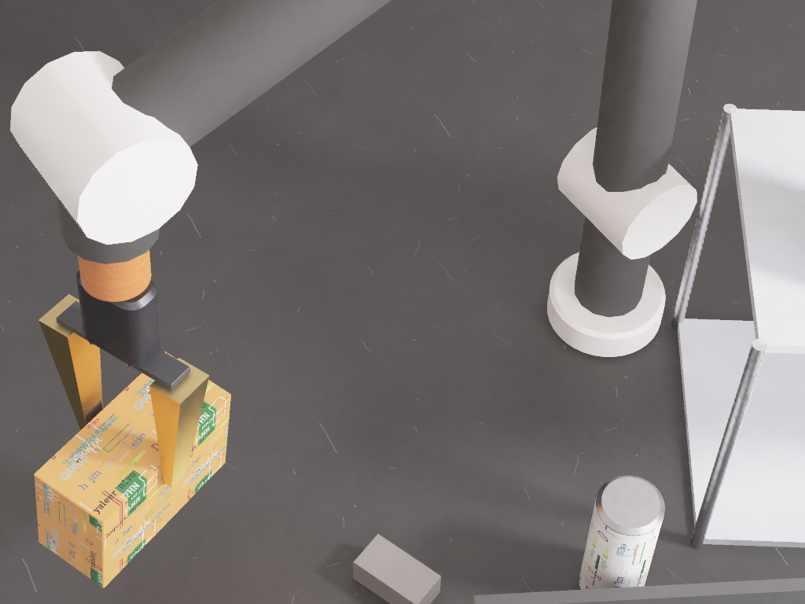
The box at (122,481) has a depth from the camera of 117 cm.
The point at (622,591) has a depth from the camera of 127 cm.
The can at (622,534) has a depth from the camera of 124 cm.
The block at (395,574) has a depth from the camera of 133 cm.
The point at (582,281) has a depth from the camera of 147 cm.
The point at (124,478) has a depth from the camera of 117 cm.
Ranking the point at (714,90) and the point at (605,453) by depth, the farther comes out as the point at (714,90).
